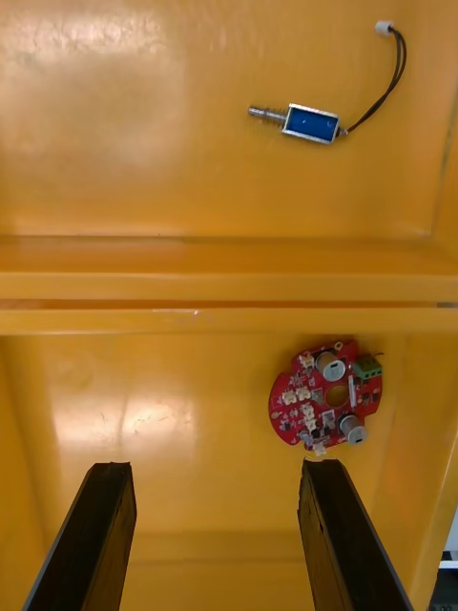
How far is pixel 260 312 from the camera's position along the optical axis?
0.652 feet

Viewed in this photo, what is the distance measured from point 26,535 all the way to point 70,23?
14.91 inches

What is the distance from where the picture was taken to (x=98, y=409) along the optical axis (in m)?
0.292

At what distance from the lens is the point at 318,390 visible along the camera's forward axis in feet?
0.906

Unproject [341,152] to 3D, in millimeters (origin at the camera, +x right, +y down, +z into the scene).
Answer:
(75, -89, 232)

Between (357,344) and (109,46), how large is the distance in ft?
0.815

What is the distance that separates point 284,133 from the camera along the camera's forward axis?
0.218 m

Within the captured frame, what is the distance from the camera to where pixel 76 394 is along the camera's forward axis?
288mm

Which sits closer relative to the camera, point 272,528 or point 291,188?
point 291,188

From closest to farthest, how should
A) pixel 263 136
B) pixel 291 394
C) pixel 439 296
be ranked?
pixel 439 296 < pixel 263 136 < pixel 291 394

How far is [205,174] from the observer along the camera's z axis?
9.23 inches

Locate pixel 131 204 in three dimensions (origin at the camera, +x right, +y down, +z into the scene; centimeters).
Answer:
(-5.7, -5.9, 24.0)

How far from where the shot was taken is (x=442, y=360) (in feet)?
0.785

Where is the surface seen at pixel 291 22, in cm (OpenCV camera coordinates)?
(4.0, -15.3, 20.7)

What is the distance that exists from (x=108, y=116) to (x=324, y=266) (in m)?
0.154

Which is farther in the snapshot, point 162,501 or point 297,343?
point 162,501

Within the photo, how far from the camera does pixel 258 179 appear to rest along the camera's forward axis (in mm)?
236

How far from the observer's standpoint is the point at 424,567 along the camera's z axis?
0.890ft

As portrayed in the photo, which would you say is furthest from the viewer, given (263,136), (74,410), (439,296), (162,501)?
(162,501)

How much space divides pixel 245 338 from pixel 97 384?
0.387 feet

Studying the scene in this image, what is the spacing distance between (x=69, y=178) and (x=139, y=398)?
0.166 meters

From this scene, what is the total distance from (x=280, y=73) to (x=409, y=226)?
128 millimetres

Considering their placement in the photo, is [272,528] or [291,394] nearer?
[291,394]
